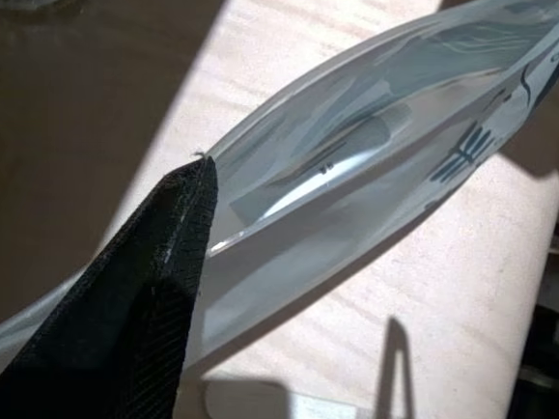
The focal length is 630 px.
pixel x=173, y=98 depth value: 32.0 cm
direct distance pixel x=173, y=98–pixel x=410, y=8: 14.3 cm
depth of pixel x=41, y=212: 29.3 cm
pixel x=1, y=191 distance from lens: 29.4 cm
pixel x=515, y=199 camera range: 31.0 cm
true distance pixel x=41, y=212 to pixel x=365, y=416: 17.0 cm
